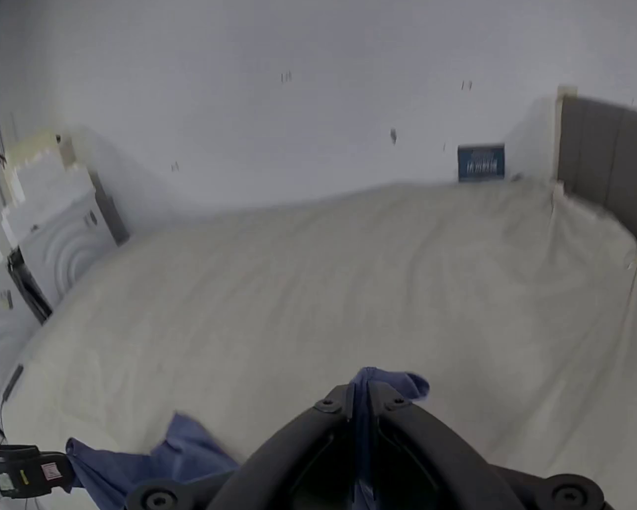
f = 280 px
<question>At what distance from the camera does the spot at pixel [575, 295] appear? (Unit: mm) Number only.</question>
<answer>350</answer>
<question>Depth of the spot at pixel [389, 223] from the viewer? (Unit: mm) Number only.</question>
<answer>766</answer>
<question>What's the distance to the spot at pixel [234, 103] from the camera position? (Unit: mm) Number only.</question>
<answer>1017</answer>
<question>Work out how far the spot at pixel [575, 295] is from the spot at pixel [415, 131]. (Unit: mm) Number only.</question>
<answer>757</answer>
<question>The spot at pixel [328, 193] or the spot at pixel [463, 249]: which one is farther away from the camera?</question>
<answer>spot at pixel [328, 193]</answer>
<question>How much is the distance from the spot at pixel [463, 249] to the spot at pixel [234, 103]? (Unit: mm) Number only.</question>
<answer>1008</answer>
